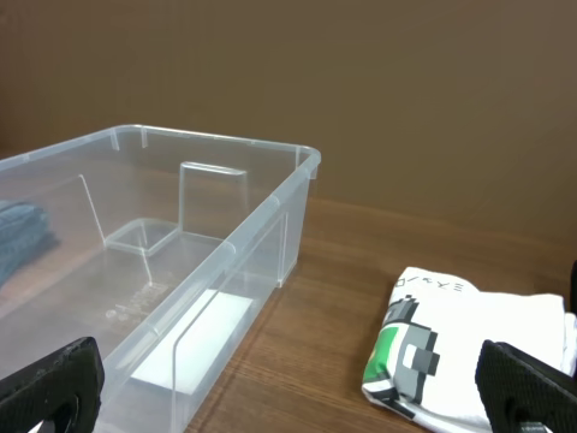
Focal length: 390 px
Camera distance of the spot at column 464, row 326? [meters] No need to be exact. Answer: 0.33
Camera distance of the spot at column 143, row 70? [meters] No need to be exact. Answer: 0.68
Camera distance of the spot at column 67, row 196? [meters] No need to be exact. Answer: 0.43
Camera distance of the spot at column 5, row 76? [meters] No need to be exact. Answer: 0.80
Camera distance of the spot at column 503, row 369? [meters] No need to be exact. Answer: 0.08
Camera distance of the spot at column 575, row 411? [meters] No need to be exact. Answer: 0.06
